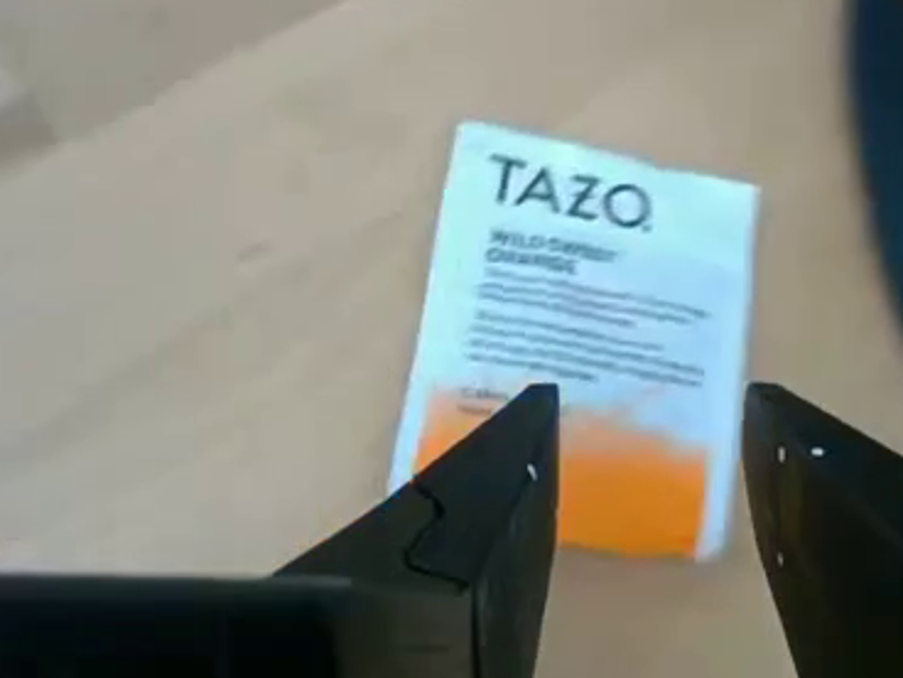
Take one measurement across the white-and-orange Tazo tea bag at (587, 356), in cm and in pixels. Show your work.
True span ≈ 7.2 cm
Edges: (562, 490), (625, 155)
Span in the image = √((625 − 562)² + (490 − 155)²) = 341 px
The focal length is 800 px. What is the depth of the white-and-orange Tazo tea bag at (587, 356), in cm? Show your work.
Depth = focal length × true span ÷ span in the image = 800 × 7.2 ÷ 341 = 16.9 cm
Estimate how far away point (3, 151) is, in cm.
14.8
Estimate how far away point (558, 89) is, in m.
0.175
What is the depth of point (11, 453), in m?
0.135
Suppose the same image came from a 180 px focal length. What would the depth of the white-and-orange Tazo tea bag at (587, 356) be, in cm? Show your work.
Depth = focal length × true span ÷ span in the image = 180 × 7.2 ÷ 341 = 3.8 cm
